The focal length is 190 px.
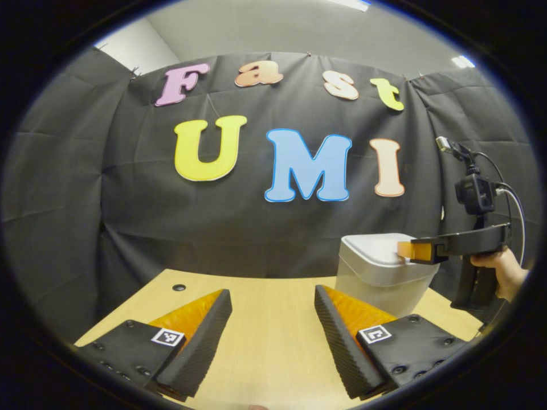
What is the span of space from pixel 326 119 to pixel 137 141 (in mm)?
873

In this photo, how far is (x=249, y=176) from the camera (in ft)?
2.240

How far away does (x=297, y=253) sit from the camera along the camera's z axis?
736 mm

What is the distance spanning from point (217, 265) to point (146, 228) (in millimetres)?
392

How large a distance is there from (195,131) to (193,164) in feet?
0.527

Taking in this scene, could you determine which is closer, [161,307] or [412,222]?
[161,307]

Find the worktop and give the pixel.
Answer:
(270, 353)

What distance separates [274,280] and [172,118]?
939 mm

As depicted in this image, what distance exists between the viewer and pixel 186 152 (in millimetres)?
658

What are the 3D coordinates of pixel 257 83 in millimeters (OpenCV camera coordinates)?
(-67, -613, 639)

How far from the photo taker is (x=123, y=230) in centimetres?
69.3

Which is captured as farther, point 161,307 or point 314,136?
point 314,136

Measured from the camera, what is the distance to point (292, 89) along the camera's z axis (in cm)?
64.5

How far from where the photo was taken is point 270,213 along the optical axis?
27.80 inches

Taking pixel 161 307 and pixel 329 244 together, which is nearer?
pixel 161 307

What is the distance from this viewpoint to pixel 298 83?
2.097 feet

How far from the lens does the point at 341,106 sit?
661 mm

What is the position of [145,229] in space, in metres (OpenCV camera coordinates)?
(-0.604, 0.125, 0.696)
